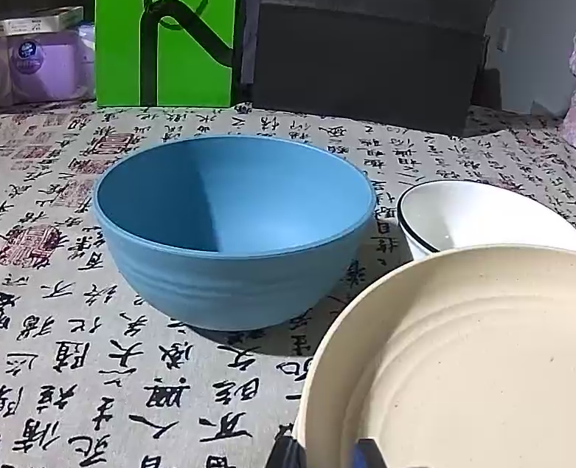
- What's the range from the camera to the cream plate at (551, 385)? Give it in centimeters. Round it.
- 21 cm.
- What's the camera's distance to the green bag at (168, 1)? Give it in centimeters. Round it.
- 63 cm.
- Ranking the surface at (290, 402) and the surface at (298, 105) by distance from the camera, which comes out farther?
- The surface at (298, 105).
- Please tell me the depth of the surface at (232, 33) as seen from the camera. Give it in centimeters. Round it.
- 64 cm.
- What distance separates the green bag at (168, 1) from the surface at (88, 156)? Give it in centimeters. Round it.
- 23 cm.
- Check which of the surface at (88, 156) and the surface at (223, 357) is farther from the camera.
- The surface at (88, 156).
- I'm trying to tell which is farther from the camera, the surface at (92, 179) or the surface at (6, 300).
- The surface at (92, 179).
